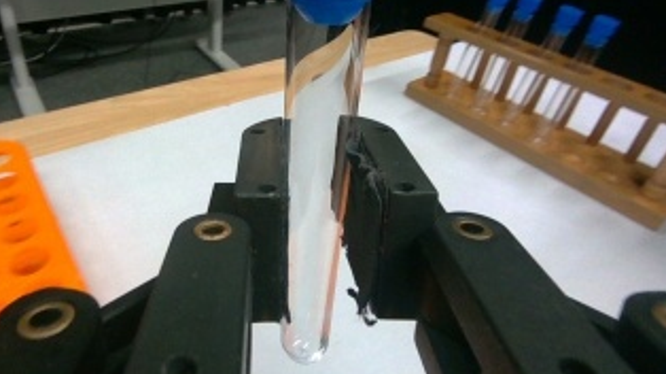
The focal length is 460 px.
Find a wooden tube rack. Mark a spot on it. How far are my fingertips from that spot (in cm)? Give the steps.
Where the fingertips would meet: at (311, 174), depth ≈ 11.4 cm
Wooden tube rack: at (637, 190), depth ≈ 35.6 cm
Ahead = object depth - fingertip depth = 35.6 - 11.4 = 24.2 cm
Right of the fingertips ≈ 27.6 cm
Down from the fingertips ≈ 2.9 cm
Distance = sqrt(ahead^2 + right^2 + down^2) = sqrt(24.2^2 + 27.6^2 + 2.9^2) = 36.8 cm
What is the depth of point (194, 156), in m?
0.372
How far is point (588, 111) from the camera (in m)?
0.481
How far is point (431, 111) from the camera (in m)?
0.464
